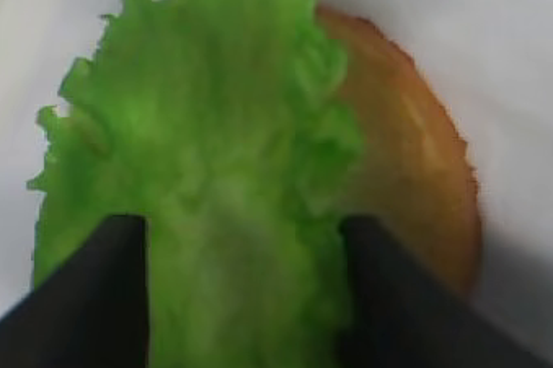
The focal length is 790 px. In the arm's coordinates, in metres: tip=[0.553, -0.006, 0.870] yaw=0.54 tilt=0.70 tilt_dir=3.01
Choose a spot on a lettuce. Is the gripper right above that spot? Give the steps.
Lettuce: at (204, 126)
Where the gripper would land: (244, 255)
Gap right in the picture: about -0.009 m
Gap up in the picture: about 0.020 m
Picture right, in the arm's axes = (cos(yaw), sin(yaw)) = (cos(0.54), sin(0.54)) = (0.858, 0.514)
Picture up, in the arm's axes = (-sin(yaw), cos(yaw)) = (-0.514, 0.858)
Move = gap right * picture right + gap up * picture up = -0.009 * (0.858, 0.514) + 0.020 * (-0.514, 0.858) = (-0.018, 0.013) m
Target = tip + move = (0.553, -0.006) + (-0.018, 0.013) = (0.535, 0.007) m
Distance to move = sqrt((-0.018)^2 + 0.013^2) = 0.022 m
Lined up (within 0.02 m)? 0.022 >= 0.02, so no
